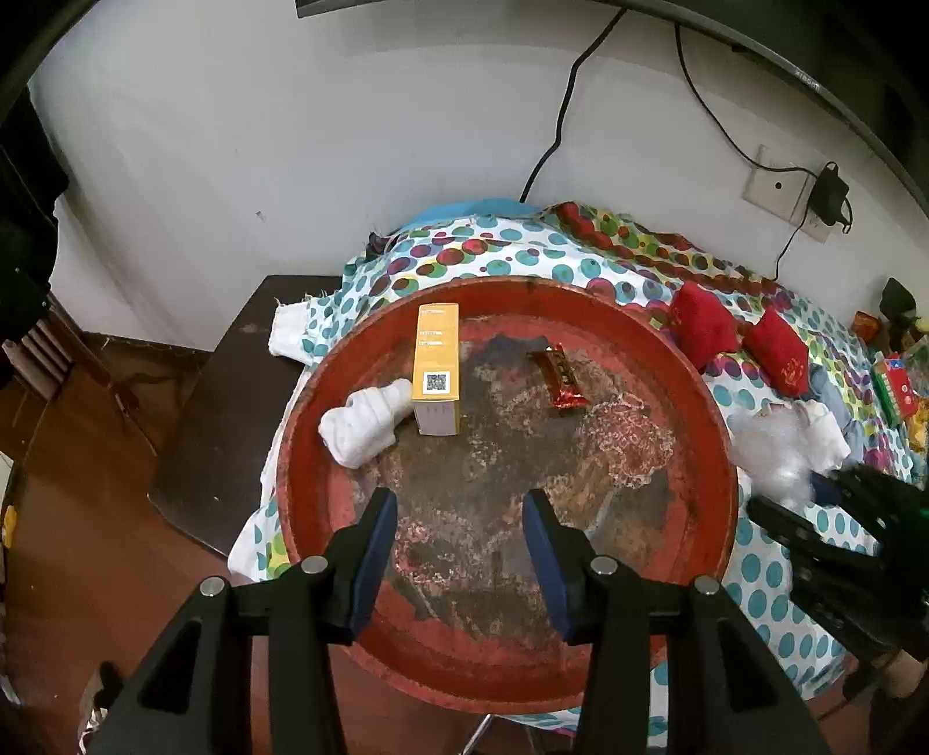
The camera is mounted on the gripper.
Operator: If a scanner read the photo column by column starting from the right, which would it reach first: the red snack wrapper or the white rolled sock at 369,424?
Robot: the red snack wrapper
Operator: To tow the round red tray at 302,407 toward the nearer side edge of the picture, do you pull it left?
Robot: yes
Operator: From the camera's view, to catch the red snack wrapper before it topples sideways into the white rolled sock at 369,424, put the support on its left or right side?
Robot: left
